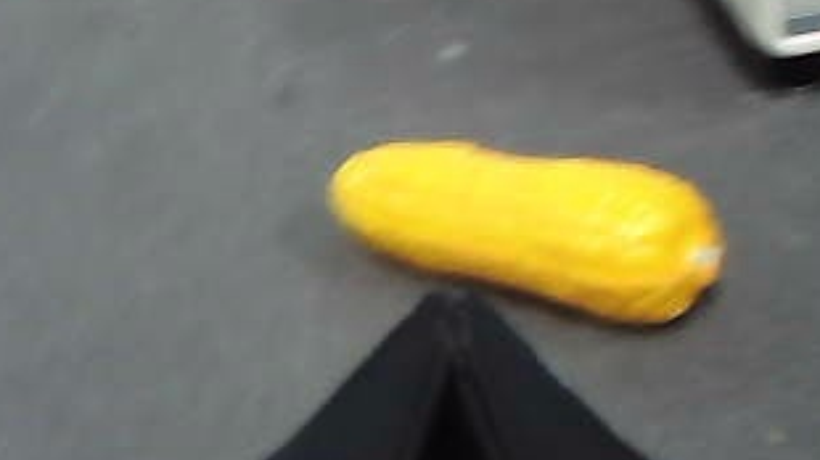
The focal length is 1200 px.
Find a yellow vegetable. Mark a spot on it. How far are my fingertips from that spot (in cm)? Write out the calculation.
Where the fingertips would meet: pixel (460, 377), depth ≈ 12.3 cm
Yellow vegetable: pixel (527, 231), depth ≈ 35.2 cm
Ahead = object depth − fingertip depth = 35.2 − 12.3 = 22.9 cm
Right of the fingertips ≈ 2.1 cm
Down from the fingertips ≈ 1.2 cm
Straight-line distance = √(ahead² + right² + down²) = √(22.9² + 2.1² + 1.2²) = 23.0 cm
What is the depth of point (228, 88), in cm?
54.2
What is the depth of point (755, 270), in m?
0.37
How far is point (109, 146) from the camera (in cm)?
51.2
